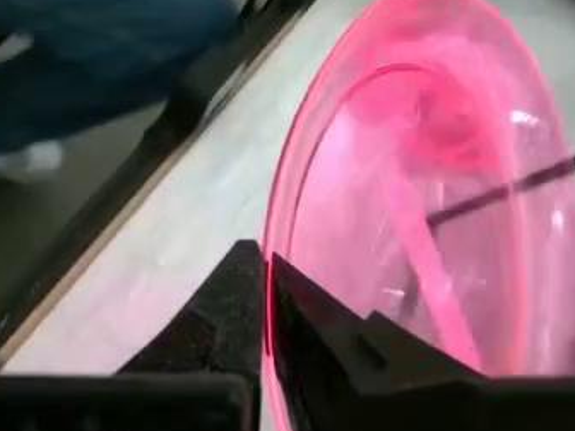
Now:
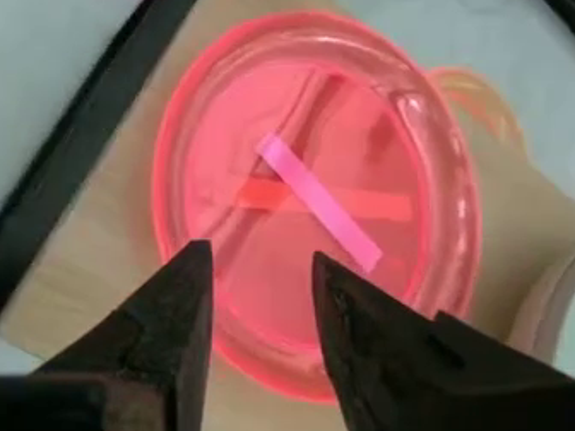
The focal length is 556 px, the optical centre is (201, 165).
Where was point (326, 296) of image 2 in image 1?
on the gripper
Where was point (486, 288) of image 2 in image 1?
out of view
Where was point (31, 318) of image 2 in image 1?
out of view
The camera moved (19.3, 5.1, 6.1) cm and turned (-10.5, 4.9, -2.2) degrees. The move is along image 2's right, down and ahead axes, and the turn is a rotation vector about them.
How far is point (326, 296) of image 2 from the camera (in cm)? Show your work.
Match in image 1: it moves with the camera, so can't triangulate
Depth by eye ≈ 9.4 cm
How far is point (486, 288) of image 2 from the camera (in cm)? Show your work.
Match in image 1: out of view, so can't triangulate
Depth by eye ≈ 26.6 cm
